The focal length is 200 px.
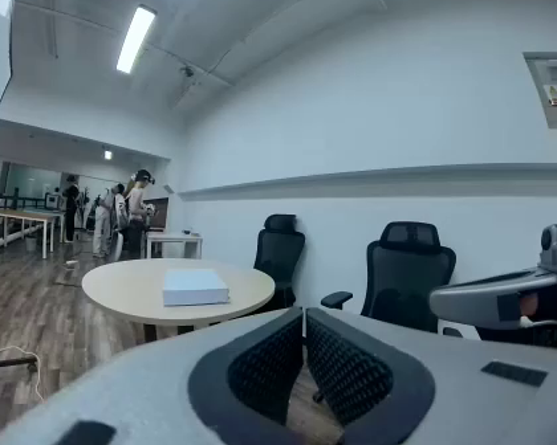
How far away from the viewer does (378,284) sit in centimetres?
109.6

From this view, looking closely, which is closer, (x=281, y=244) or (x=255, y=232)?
(x=281, y=244)

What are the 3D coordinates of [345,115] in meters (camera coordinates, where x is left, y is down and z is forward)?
(-0.497, -0.814, 1.343)

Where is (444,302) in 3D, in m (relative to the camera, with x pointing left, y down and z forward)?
(-0.124, 0.064, 0.117)

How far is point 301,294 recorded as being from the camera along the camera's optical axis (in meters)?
1.669

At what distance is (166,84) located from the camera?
2.881 m

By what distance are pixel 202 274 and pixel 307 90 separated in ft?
5.710

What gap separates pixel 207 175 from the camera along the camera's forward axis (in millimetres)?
2747

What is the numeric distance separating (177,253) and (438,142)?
4092 millimetres

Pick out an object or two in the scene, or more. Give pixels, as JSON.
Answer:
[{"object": "round pale-wood table", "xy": [112, 296]}]

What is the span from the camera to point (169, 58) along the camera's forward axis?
7.354ft

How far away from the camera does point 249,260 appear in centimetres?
218.1

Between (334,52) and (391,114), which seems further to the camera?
(334,52)

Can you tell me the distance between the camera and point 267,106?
6.516ft

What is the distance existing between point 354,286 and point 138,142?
4057mm

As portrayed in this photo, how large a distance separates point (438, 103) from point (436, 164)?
0.414 meters

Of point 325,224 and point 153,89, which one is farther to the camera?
point 153,89

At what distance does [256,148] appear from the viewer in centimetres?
202.9
